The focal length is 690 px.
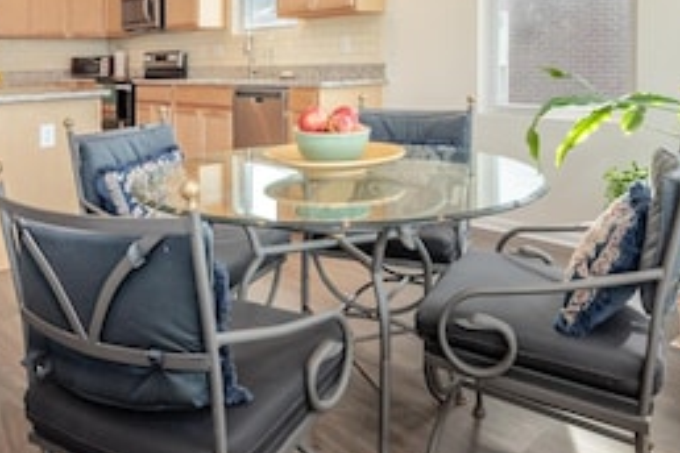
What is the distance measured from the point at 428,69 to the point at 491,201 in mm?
2902

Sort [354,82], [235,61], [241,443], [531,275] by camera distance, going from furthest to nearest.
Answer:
[235,61], [354,82], [531,275], [241,443]

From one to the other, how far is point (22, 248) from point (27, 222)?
75mm

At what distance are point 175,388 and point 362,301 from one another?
2117mm

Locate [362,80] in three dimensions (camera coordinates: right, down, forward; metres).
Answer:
(0.14, -1.04, 4.71)

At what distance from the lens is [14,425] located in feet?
6.98

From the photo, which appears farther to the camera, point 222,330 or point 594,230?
point 594,230

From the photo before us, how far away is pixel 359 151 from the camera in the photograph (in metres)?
2.17

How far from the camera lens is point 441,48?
4.36 m

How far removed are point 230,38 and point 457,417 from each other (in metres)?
4.66

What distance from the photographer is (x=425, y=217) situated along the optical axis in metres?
1.54

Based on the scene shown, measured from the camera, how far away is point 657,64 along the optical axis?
3.40 meters

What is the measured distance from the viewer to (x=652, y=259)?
4.89ft

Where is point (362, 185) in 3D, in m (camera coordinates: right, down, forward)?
(0.06, -0.13, 1.94)

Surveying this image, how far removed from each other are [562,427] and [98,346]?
153cm

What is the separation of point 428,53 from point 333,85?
656 mm

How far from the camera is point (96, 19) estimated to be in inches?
279

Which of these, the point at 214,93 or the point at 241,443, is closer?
the point at 241,443

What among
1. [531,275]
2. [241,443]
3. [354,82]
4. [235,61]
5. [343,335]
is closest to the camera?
[241,443]

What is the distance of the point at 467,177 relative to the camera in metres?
2.10

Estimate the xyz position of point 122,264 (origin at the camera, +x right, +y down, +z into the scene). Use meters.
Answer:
(-0.34, 0.05, 1.06)

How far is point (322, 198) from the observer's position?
5.72 feet
